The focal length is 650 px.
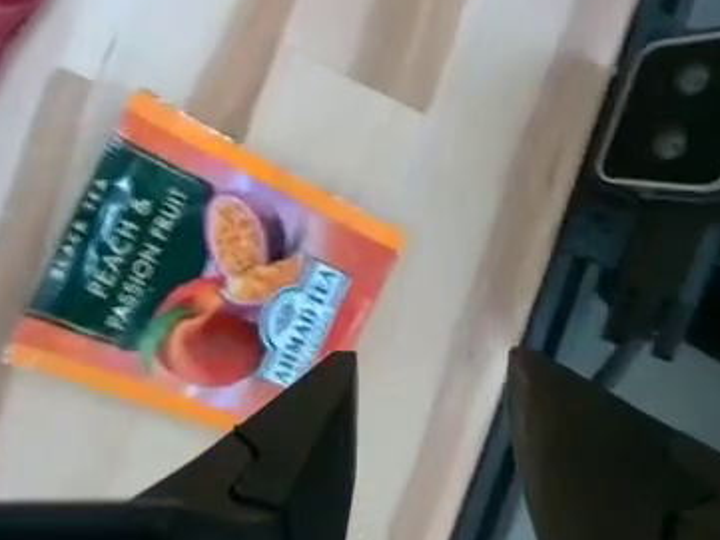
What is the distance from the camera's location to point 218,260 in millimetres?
156

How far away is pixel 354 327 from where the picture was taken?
0.174 m

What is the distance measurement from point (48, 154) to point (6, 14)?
0.094 ft

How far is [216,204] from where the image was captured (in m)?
0.155

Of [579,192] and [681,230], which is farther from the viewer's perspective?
[579,192]

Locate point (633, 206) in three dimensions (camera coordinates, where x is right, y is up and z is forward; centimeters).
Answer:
(7.5, 1.8, 17.5)

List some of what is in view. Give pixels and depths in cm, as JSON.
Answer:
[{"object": "orange peach sachet", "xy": [202, 268], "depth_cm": 15.5}]

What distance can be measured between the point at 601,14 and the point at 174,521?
7.84 inches

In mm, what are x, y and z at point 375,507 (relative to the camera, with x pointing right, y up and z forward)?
(5, -69, 187)

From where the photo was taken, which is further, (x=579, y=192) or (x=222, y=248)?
(x=579, y=192)

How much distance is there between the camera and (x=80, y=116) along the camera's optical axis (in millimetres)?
144

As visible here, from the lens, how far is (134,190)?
0.482 feet

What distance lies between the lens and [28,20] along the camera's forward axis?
13.6 cm

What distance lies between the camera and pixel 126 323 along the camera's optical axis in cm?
15.1

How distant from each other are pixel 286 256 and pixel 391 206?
3.3 cm

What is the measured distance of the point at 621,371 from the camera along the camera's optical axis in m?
0.181

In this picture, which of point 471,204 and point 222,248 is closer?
point 222,248
